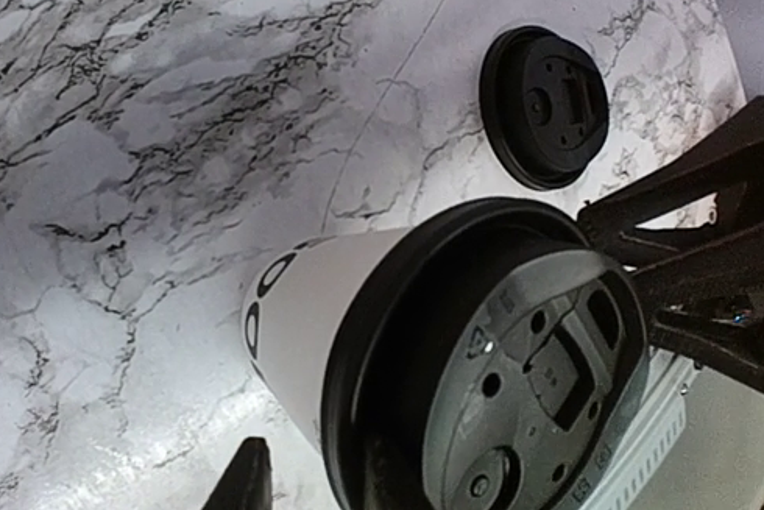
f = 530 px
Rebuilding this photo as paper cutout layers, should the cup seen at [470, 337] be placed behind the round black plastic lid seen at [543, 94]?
no

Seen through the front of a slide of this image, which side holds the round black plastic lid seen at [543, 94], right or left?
right

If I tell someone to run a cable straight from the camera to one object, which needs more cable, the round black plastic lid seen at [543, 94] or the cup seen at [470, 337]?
the round black plastic lid

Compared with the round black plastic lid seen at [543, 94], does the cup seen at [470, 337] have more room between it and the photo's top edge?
yes

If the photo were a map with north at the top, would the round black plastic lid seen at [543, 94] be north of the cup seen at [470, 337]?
yes

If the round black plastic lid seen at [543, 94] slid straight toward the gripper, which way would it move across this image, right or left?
left

